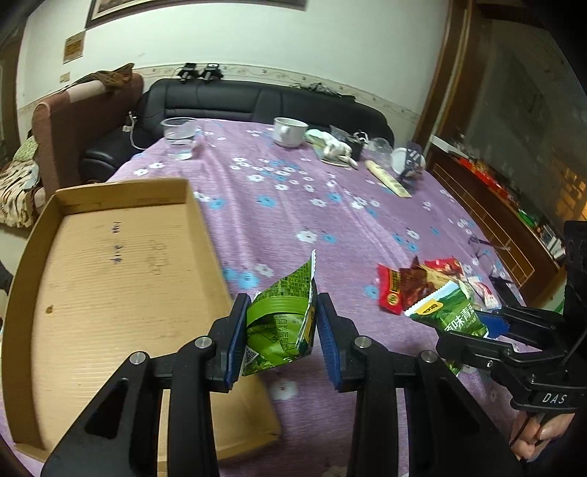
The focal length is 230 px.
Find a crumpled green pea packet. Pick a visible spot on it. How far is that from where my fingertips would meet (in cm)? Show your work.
Where the fingertips would meet: pixel (281, 299), depth ≈ 13.1 cm
Crumpled green pea packet: pixel (282, 326), depth ≈ 8.7 cm
Ahead = object depth - fingertip depth = 8.7 - 13.1 = -4.4 cm
Right of the fingertips ≈ 0.0 cm
Down from the fingertips ≈ 0.0 cm
Straight-line distance = √(ahead² + right² + down²) = √((-4.4)² + 0.0² + 0.0²) = 4.4 cm
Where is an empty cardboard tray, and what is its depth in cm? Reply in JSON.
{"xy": [110, 279], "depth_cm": 17.0}
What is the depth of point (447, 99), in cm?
104.0
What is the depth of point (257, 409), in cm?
11.8
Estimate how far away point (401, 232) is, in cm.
35.8
